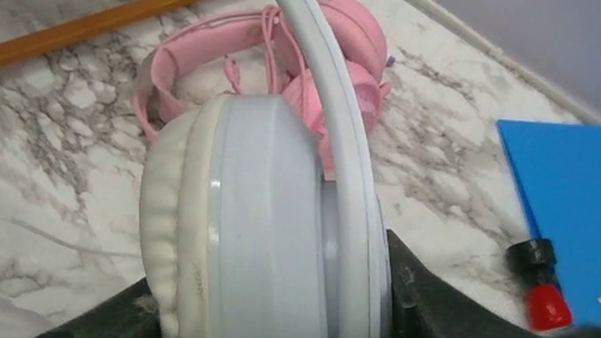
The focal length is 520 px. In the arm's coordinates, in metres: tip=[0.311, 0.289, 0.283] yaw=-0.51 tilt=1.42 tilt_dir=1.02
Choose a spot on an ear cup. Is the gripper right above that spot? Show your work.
Ear cup: at (240, 224)
Spot straight below the gripper: (309, 242)
Gap right in the image ≈ -0.022 m
Gap up in the image ≈ -0.019 m, after correcting for the viewing angle (in raw pixels, the point is above the landing spot)
Image right, in the arm's axes = (cos(yaw), sin(yaw)) = (cos(-0.51), sin(-0.51)) = (0.873, -0.488)
Image up, in the arm's axes = (-sin(yaw), cos(yaw)) = (0.488, 0.873)
Move = gap right × image right + gap up × image up = -0.022 × (0.873, -0.488) + (-0.019) × (0.488, 0.873) = (-0.028, -0.006) m
Goal = tip + move = (0.311, 0.289) + (-0.028, -0.006) = (0.283, 0.283) m
Length of the move = √((-0.028)² + (-0.006)²) = 0.029 m
Lined up (within 0.02 m)? 0.029 ≥ 0.02, so no
